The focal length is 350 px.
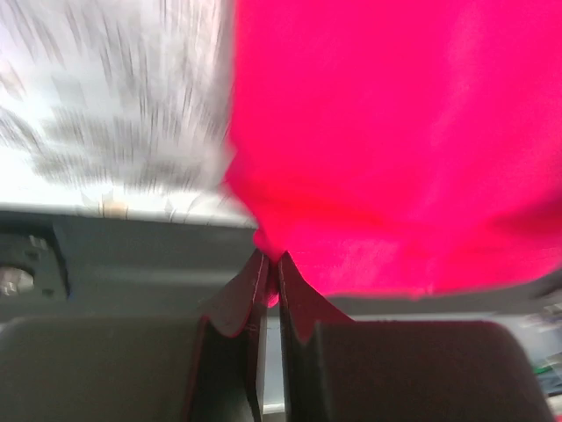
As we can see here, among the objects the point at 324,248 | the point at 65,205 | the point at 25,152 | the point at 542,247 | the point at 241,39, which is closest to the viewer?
the point at 241,39

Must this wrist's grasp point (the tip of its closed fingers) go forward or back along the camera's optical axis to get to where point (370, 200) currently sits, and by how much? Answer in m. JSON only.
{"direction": "forward", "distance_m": 0.025}

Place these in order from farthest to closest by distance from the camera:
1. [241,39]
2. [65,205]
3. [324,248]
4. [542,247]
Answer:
[542,247]
[324,248]
[65,205]
[241,39]

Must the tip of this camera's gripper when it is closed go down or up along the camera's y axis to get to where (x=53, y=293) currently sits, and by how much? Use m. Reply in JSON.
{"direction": "down", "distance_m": 0.029}

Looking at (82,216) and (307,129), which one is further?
(82,216)

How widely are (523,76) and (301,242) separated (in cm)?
11.7

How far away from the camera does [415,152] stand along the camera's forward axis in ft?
0.514

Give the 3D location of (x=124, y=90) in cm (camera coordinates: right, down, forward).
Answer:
(-5.2, -4.2, 11.8)

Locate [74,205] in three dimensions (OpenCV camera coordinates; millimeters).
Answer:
(-92, -4, 157)

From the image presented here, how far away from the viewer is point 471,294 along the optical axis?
317 mm

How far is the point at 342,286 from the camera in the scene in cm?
20.2

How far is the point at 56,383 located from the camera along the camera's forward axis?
0.029 m

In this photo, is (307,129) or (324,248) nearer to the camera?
(307,129)

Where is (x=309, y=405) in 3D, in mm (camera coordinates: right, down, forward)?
(4, 21, 37)

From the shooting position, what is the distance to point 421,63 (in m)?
0.126

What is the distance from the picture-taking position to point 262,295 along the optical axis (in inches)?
3.72

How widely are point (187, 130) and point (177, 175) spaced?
25 millimetres

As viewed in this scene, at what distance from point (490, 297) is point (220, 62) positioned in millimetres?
341

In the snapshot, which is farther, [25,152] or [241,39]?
[25,152]

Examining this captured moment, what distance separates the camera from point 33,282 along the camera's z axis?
19.3 centimetres

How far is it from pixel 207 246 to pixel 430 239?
13.0 cm

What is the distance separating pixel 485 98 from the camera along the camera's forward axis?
0.141 metres

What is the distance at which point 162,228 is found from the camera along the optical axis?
179 millimetres

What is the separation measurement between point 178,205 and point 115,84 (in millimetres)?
65

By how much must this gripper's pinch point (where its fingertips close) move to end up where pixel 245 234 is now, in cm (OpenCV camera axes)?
(-1.5, -0.7, 4.4)

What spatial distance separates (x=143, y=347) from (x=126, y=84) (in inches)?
4.27

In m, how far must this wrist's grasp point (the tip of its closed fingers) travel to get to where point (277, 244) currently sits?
0.014
